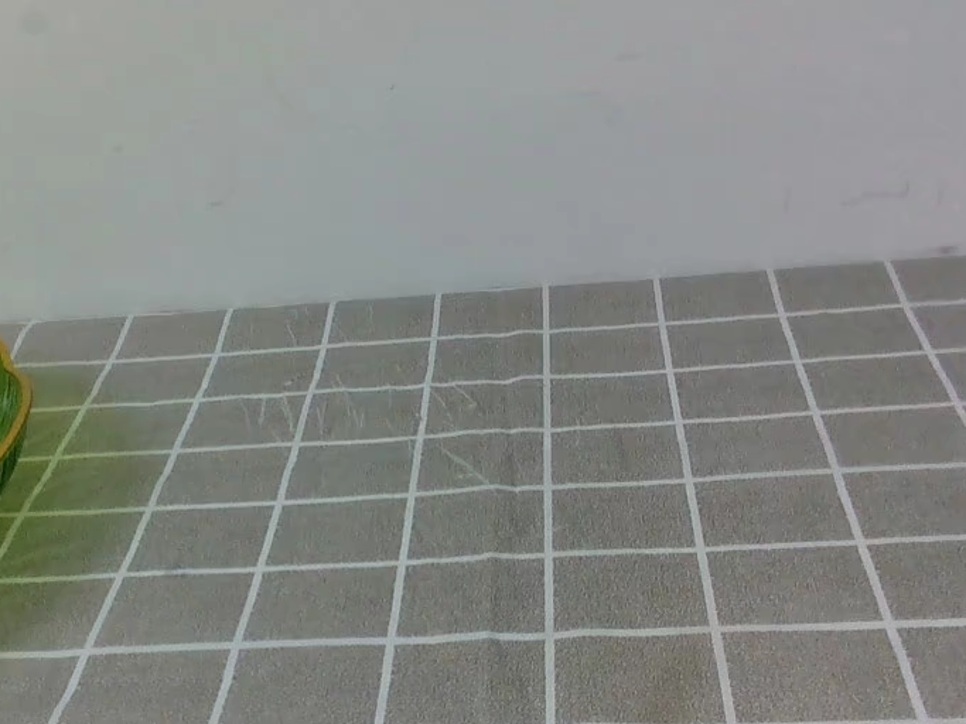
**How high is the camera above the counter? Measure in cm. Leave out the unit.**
24

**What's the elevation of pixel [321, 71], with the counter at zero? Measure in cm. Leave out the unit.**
10

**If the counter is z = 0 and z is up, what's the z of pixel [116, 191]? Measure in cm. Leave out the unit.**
6

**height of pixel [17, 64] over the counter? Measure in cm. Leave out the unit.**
12

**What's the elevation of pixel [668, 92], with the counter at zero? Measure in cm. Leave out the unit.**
8

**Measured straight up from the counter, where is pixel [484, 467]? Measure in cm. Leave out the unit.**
0

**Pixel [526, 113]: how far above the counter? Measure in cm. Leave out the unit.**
8

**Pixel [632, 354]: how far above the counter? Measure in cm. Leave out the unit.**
0

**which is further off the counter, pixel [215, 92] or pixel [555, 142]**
pixel [215, 92]

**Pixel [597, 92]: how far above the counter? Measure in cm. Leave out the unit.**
8

